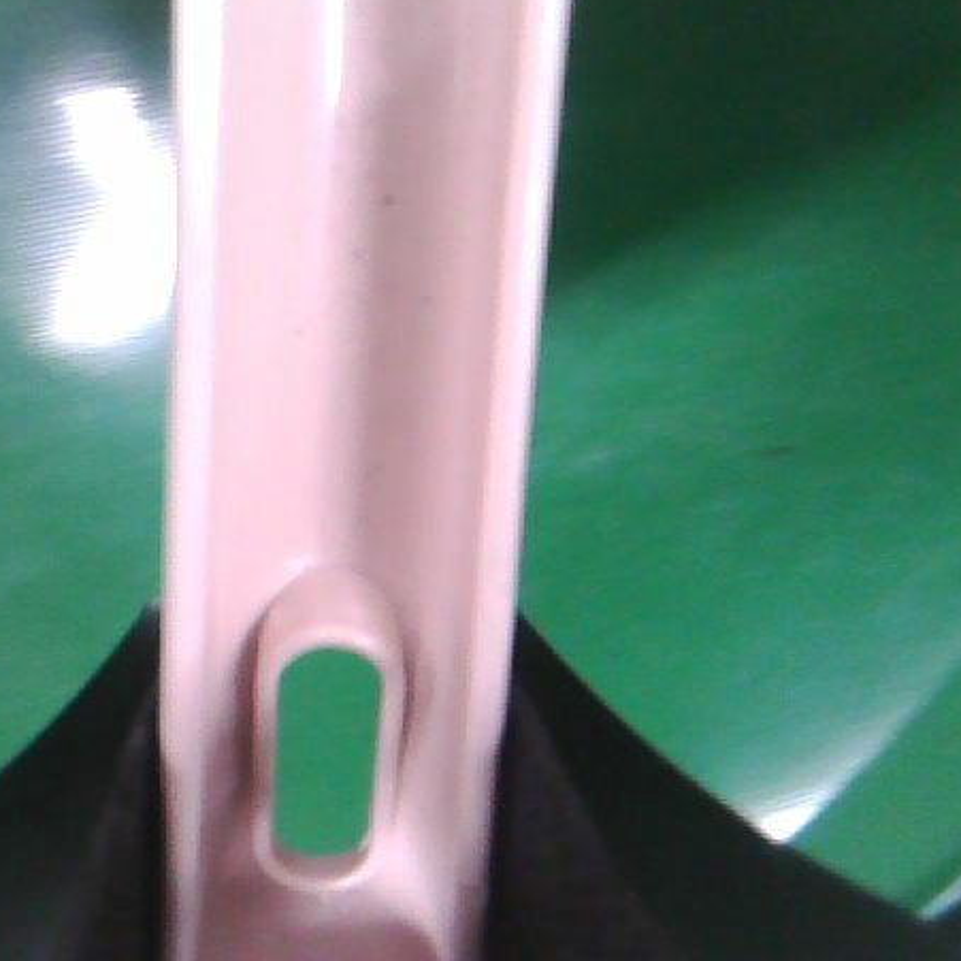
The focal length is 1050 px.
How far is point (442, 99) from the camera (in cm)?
10.0
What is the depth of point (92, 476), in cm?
21.1
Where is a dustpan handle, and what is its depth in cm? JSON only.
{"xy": [367, 82], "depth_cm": 10.6}
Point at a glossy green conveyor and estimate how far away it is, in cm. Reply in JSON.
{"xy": [780, 529], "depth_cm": 20.3}
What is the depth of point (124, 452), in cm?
20.7
